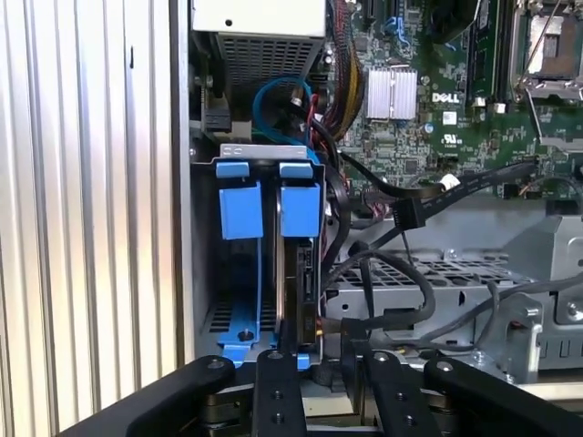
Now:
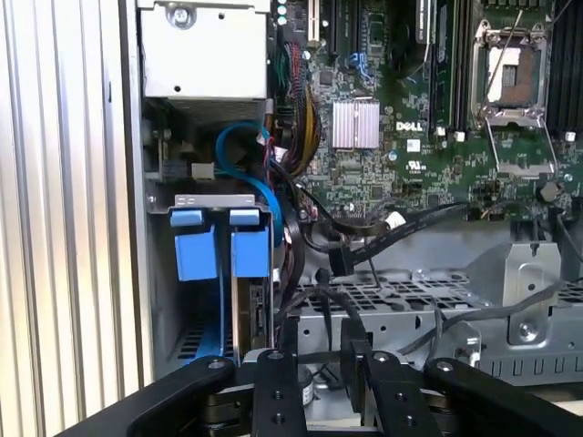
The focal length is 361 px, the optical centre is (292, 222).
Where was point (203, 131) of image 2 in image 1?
[238, 91]
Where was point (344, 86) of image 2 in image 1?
[379, 54]
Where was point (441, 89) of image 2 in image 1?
[482, 57]
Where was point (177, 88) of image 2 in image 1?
[228, 22]
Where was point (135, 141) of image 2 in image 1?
[182, 80]
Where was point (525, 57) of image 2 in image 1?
[568, 27]
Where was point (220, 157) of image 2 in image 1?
[257, 117]
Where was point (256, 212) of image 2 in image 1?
[308, 165]
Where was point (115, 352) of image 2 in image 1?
[132, 333]
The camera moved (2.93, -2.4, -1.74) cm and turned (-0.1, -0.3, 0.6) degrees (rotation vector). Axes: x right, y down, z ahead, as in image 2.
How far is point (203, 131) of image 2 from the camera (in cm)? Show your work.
Match in image 1: (238, 91)
Lens distortion: small
With the camera's turn undone = (238, 91) rotated by (0.1, 0.3, -0.6) degrees = (239, 91)
Disparity in y = 91 − 131 = -40 px
Pixels from centre = 91 − 222 = -131 px
Depth = (focal length × move down − pixels from centre × move ahead) ÷ disparity = (361 × (-2.4) − (-131) × (-1.74)) ÷ (-40) = (-866.4 − 227.94) ÷ (-40) = -1094.34 ÷ (-40) = 27.4 cm
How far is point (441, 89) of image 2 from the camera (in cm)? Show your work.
Match in image 1: (482, 57)
Lens distortion: small
With the camera's turn undone = (482, 57) rotated by (0.1, 0.3, -0.6) degrees = (483, 54)
Disparity in x = 483 − 441 = 42 px
Pixels from centre = 483 − 292 = 191 px
Depth = (focal length × move right − pixels from centre × move ahead) ÷ disparity = (361 × 2.93 − 191 × (-1.74)) ÷ 42 = (1057.73 − (-332.34)) ÷ 42 = 1390.07 ÷ 42 = 33.1 cm
